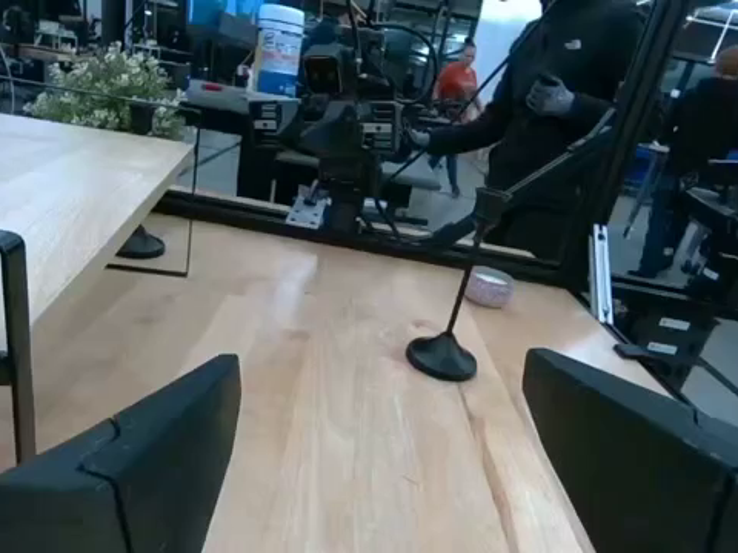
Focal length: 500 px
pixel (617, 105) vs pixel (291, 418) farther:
pixel (617, 105)
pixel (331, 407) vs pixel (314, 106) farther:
pixel (314, 106)
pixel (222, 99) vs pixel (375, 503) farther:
pixel (222, 99)
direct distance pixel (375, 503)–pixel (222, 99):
1013 millimetres
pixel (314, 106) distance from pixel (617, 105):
424 millimetres
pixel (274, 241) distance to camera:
713 millimetres
